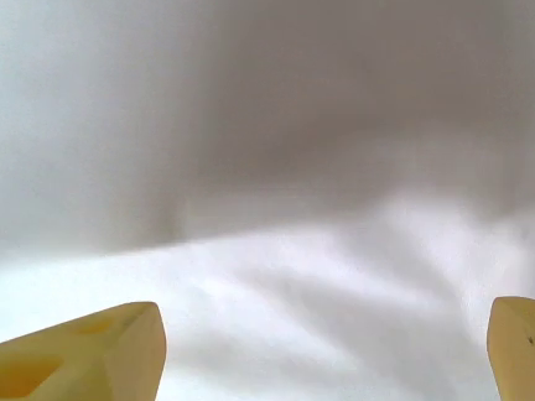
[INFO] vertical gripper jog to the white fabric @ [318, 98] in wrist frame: 3.1 centimeters up
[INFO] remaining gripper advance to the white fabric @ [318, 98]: 4.1 centimeters
